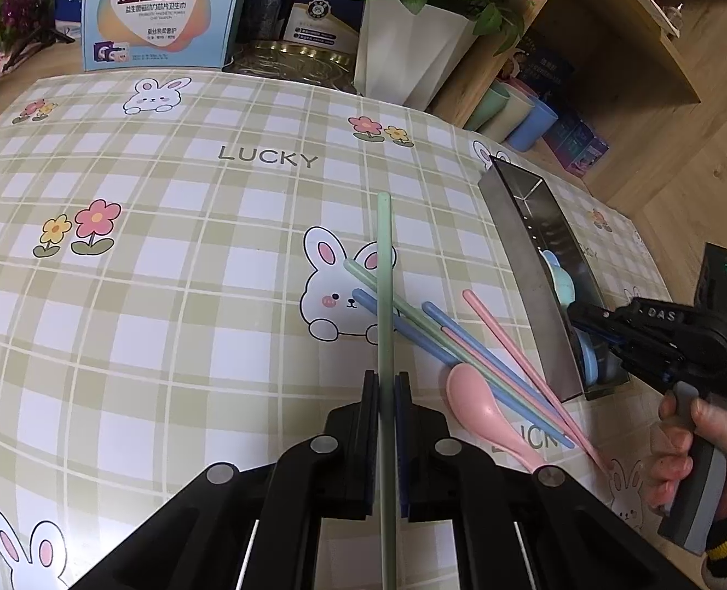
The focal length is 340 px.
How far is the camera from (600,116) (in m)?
0.564

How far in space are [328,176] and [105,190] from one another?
203mm

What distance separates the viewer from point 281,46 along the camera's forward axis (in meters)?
0.483

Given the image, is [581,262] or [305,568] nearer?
[305,568]

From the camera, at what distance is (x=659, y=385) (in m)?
0.199

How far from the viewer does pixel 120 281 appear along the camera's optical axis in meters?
0.181

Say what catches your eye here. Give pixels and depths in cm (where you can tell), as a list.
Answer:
- printed box (157, 1)
- pink spoon (475, 395): 20.0 cm
- long pale-green chopstick (385, 269): 15.5 cm
- tray (519, 237): 30.4 cm

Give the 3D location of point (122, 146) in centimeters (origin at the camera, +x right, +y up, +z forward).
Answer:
(-23.0, 13.8, 23.5)

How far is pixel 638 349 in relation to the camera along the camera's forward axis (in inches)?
8.39

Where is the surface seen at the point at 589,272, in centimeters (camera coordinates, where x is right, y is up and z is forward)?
(24.1, 2.5, 30.2)

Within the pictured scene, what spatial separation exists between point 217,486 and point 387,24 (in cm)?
46.3

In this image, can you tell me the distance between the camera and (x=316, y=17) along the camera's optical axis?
47.6 centimetres

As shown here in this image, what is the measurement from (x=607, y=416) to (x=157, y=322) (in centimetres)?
39.5

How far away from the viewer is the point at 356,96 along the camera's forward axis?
39.6 cm

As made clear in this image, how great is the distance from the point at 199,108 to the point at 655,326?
1.511 feet

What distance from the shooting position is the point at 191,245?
0.214m

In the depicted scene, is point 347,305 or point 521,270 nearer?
point 347,305

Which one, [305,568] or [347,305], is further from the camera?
[347,305]
